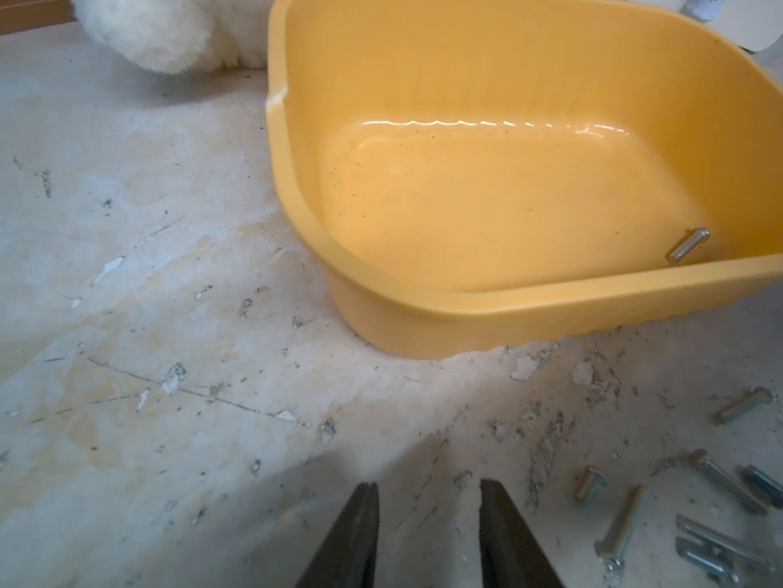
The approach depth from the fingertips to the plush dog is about 11.6cm.
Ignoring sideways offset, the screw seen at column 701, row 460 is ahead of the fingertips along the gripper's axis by 3.6cm.
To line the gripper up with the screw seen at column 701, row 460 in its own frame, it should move 11.1cm to the right and 3.1cm down.
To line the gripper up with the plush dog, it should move 11.1cm to the left and 11.8cm up.
